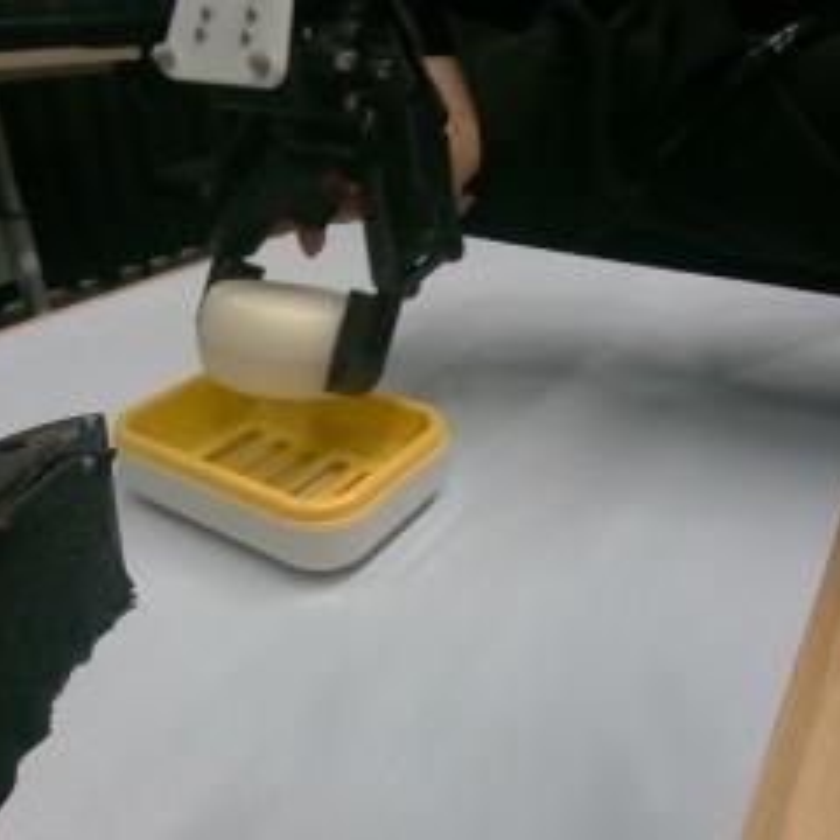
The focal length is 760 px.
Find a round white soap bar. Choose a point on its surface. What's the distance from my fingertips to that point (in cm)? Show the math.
Where the fingertips would meet: at (485, 470), depth ≈ 11.4 cm
Round white soap bar: at (267, 323), depth ≈ 28.2 cm
Ahead = object depth - fingertip depth = 28.2 - 11.4 = 16.8 cm
Right of the fingertips ≈ -6.6 cm
Down from the fingertips ≈ -4.3 cm
Straight-line distance = √(ahead² + right² + down²) = √(16.8² + (-6.6)² + (-4.3)²) = 18.6 cm
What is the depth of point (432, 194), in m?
0.275
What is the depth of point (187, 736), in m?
0.230
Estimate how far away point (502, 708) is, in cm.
23.8
